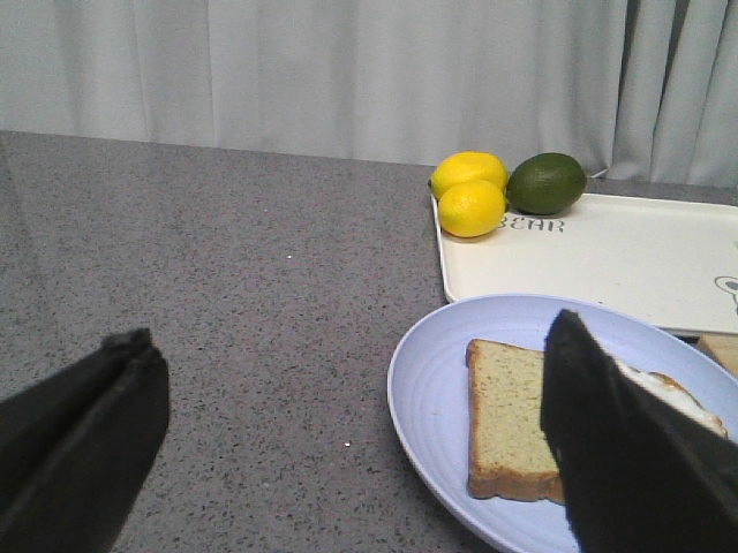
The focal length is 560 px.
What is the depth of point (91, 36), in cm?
69.2
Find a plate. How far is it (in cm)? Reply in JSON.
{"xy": [427, 377], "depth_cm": 37.3}
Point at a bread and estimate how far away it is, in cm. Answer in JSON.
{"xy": [511, 461], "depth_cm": 29.8}
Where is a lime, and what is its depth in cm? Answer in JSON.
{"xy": [547, 183], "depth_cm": 60.1}
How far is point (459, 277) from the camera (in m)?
0.507
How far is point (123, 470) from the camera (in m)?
0.084
